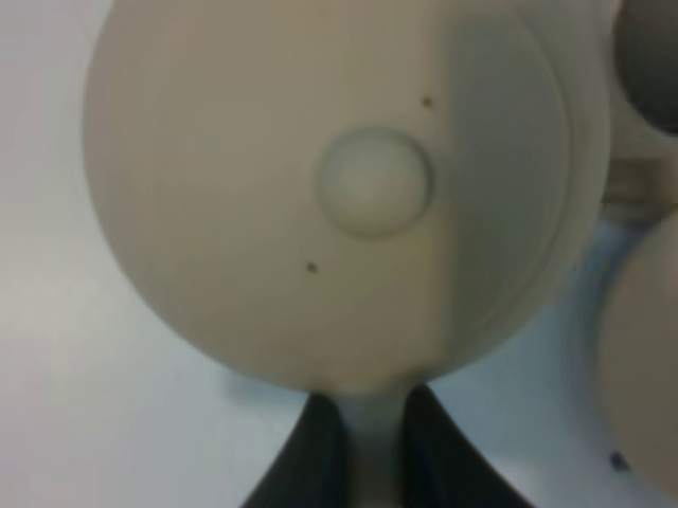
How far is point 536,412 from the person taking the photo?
222 millimetres

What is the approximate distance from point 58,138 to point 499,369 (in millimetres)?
161

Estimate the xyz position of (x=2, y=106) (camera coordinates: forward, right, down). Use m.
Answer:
(0.202, -0.105, -0.046)

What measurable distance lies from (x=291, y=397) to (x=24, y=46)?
0.139 metres

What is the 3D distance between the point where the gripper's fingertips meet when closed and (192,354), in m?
0.103

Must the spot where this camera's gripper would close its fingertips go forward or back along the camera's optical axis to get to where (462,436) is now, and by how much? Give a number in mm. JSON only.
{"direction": "back", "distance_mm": 26}

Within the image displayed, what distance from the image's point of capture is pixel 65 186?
0.204 meters

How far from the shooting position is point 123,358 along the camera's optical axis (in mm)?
208

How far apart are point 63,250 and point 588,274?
0.172 metres

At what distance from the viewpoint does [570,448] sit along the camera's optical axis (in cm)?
22.3

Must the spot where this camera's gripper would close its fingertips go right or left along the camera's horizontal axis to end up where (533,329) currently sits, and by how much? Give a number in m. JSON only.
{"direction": "right", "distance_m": 0.063}

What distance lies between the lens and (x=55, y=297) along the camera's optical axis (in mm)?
205

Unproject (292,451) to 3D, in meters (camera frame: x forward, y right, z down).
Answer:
(0.094, -0.007, 0.028)

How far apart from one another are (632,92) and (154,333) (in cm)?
16.6

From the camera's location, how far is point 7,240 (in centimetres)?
20.3

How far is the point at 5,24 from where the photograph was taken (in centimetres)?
20.1

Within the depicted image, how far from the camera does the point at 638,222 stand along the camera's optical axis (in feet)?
0.713

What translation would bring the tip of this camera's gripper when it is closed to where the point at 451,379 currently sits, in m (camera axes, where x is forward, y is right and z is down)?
(0.098, 0.035, 0.012)

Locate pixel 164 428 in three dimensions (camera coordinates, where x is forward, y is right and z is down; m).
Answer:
(0.210, -0.057, 0.056)

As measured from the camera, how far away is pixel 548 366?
221mm

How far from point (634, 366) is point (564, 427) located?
0.102 feet

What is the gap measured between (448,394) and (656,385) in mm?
68
